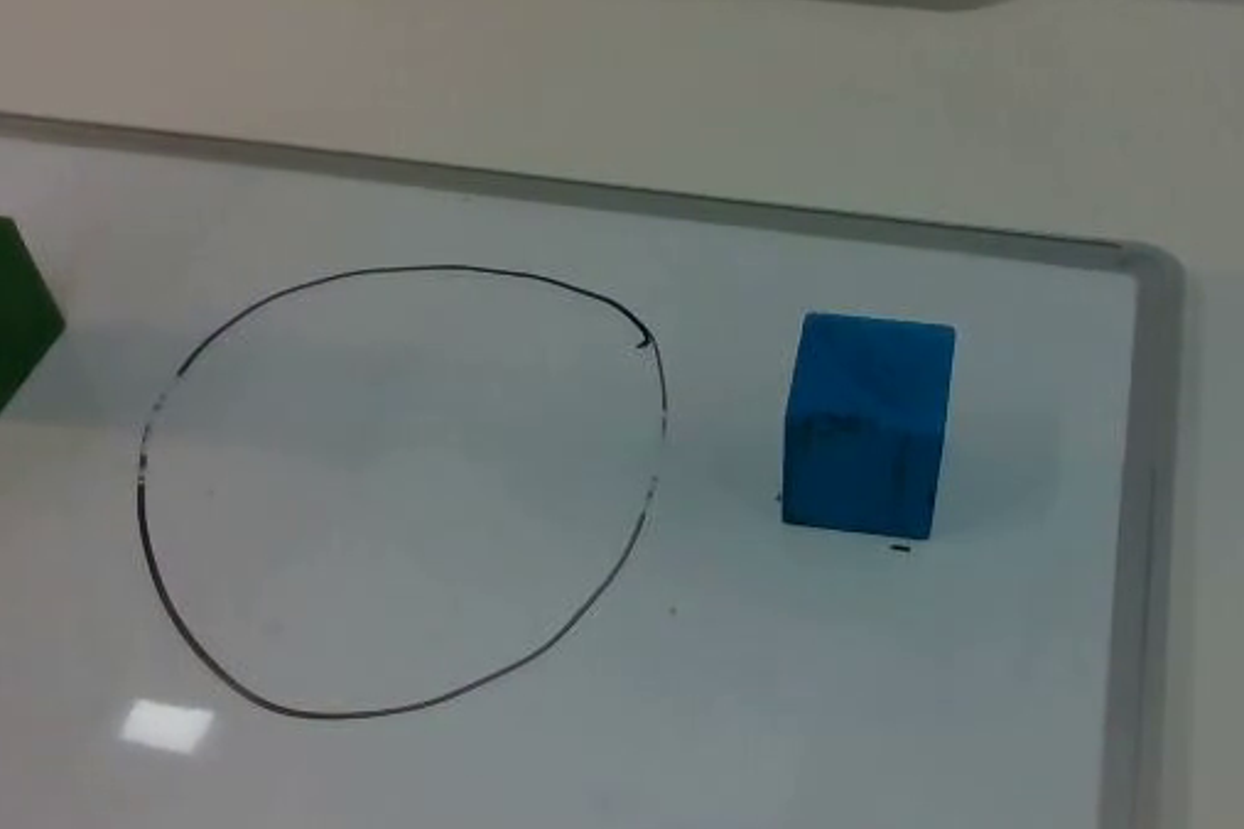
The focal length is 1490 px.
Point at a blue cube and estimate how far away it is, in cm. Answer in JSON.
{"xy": [869, 425], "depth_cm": 44.7}
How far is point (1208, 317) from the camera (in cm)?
55.8
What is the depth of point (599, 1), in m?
0.710
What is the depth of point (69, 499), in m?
0.501
